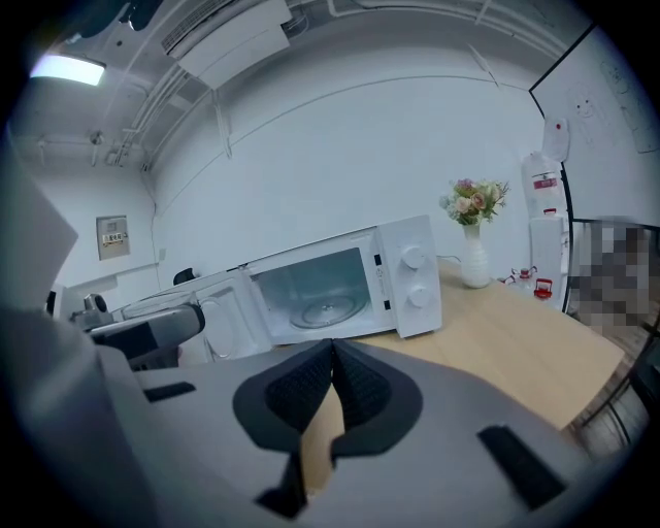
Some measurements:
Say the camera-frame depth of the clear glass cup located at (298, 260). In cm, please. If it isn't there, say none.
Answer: none
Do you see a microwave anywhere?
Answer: yes
